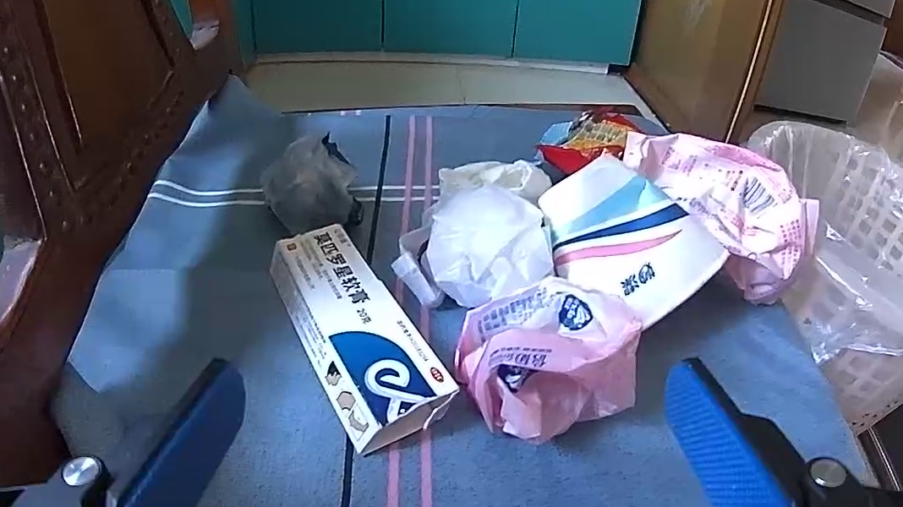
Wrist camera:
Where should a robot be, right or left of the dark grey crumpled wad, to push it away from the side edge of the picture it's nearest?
left
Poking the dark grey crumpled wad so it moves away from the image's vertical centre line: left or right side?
right
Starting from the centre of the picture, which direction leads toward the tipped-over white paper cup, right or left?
right
